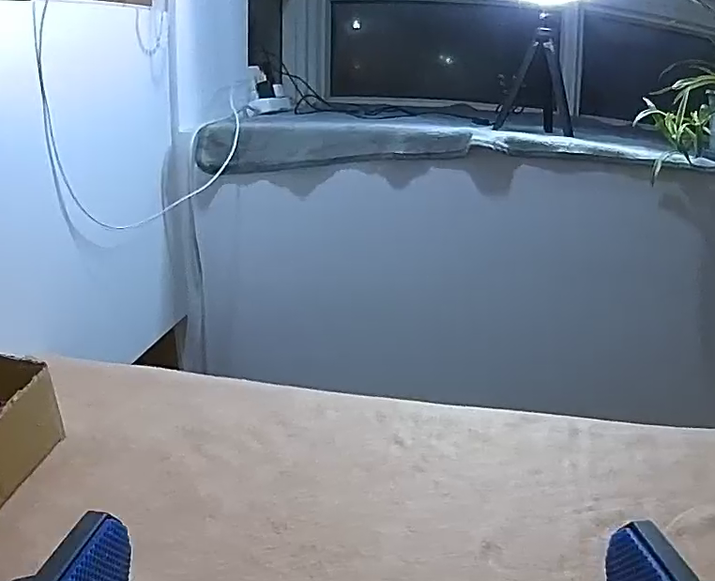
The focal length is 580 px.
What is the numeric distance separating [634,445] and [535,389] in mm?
476

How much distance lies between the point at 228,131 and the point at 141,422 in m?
0.544

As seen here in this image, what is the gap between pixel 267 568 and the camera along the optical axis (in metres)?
0.304

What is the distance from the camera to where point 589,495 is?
36.2 cm

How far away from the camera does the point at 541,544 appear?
0.321m

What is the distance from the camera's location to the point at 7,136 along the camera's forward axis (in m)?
0.528

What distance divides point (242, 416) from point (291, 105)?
90.3 centimetres

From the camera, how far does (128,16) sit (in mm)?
708

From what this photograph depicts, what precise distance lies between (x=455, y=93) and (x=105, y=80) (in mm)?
1058

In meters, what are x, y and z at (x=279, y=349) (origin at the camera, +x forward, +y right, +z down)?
(0.962, -0.131, 0.098)

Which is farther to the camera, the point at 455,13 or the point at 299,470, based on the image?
the point at 455,13

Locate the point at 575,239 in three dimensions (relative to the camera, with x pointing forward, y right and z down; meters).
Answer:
(0.803, 0.317, -0.079)

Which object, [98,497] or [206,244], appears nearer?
[98,497]

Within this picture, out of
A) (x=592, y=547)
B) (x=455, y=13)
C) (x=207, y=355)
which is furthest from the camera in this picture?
(x=455, y=13)

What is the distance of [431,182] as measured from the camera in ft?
2.708

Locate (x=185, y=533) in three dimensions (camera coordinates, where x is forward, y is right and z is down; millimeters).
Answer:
(327, -109, 149)

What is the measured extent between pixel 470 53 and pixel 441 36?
0.091 meters

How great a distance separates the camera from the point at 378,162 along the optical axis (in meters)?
0.834

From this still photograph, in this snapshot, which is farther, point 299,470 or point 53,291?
point 53,291

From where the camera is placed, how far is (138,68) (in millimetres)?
758

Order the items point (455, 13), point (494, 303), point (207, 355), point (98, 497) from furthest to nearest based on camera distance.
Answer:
point (455, 13)
point (207, 355)
point (494, 303)
point (98, 497)

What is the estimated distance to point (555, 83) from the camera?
803mm

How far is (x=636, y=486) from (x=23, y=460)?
1.476ft
